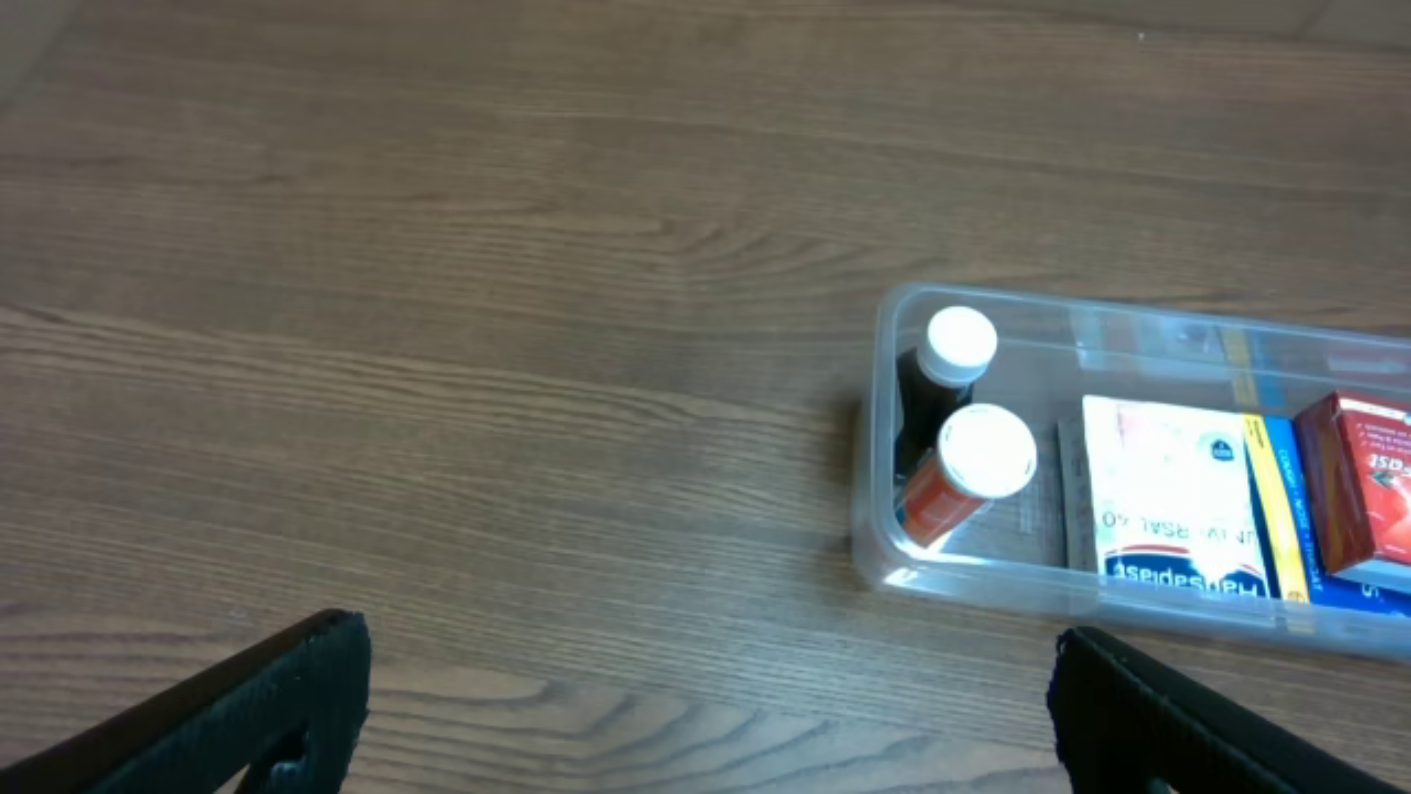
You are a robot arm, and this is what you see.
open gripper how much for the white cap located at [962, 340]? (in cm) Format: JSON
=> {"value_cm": 2.8}
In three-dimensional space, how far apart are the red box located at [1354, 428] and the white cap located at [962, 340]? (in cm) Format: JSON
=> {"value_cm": 21.5}
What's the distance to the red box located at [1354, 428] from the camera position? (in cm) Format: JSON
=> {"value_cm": 34.2}
